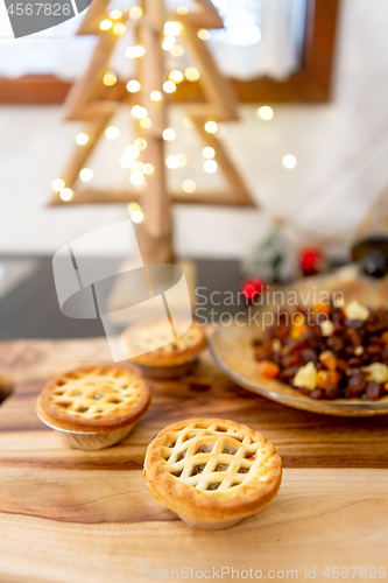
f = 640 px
width (the golden pastry crust at x=212, y=469) (millimeters) ... 74
